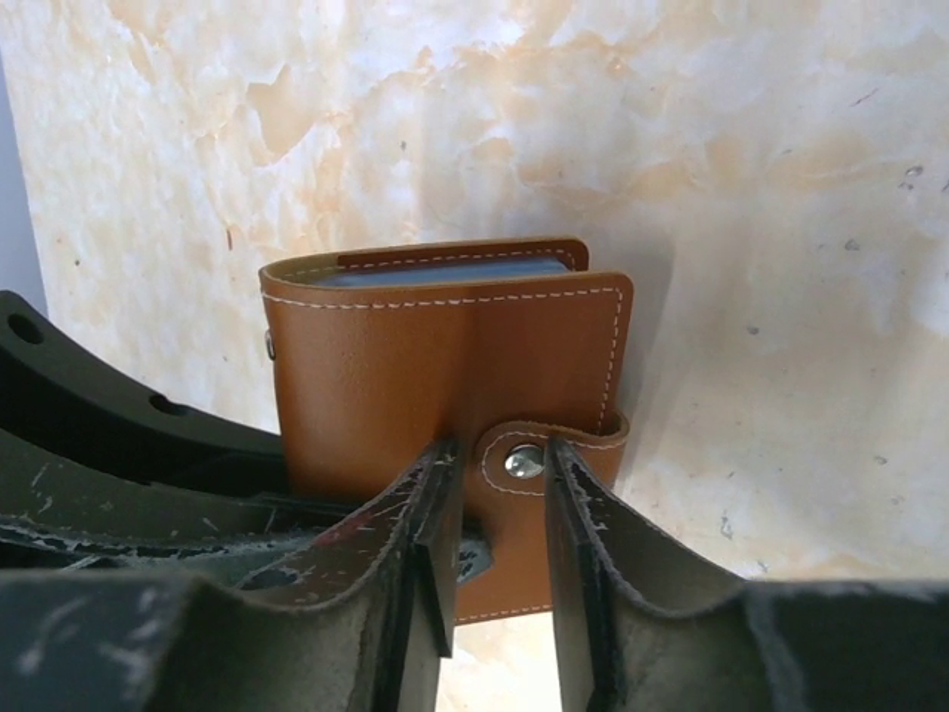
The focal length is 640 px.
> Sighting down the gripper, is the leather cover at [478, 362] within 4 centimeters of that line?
yes
